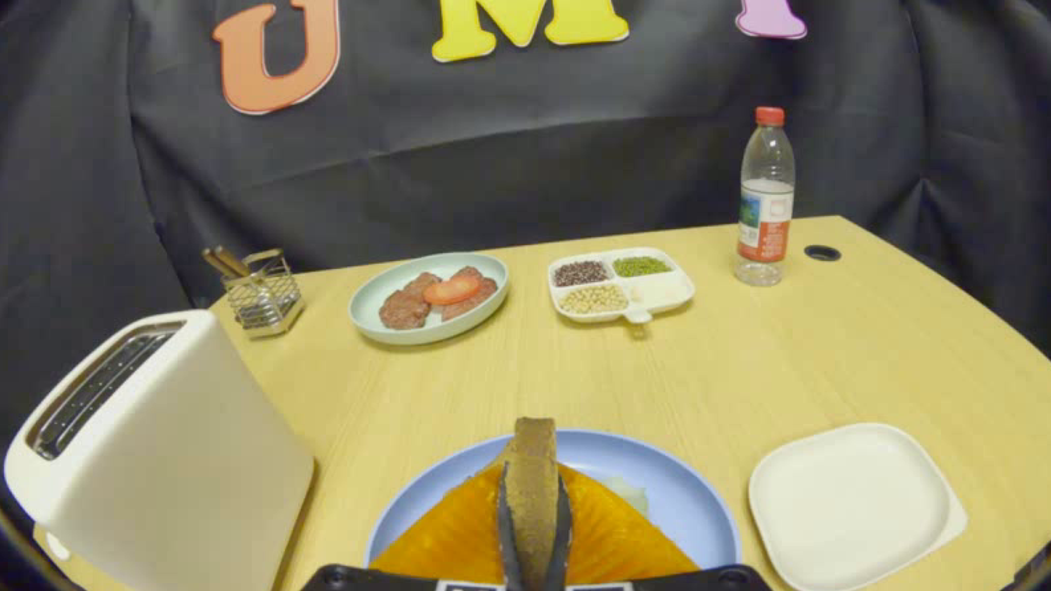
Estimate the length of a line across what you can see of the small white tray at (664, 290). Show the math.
True size ≈ 16.8 cm
Opposite edges: (550, 295), (690, 280)
Size in the image = √((690 - 550)² + (295 - 280)²) = 141 px
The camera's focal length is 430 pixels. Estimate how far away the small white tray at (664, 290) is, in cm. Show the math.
Distance = focal length × true size / size in the image = 430 × 16.8 / 141 = 51.2 cm
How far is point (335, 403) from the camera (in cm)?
35.2
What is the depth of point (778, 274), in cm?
46.8
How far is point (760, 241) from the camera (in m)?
0.448
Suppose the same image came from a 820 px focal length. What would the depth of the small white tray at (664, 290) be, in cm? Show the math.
Distance = focal length × true size / size in the image = 820 × 16.8 / 141 = 97.7 cm
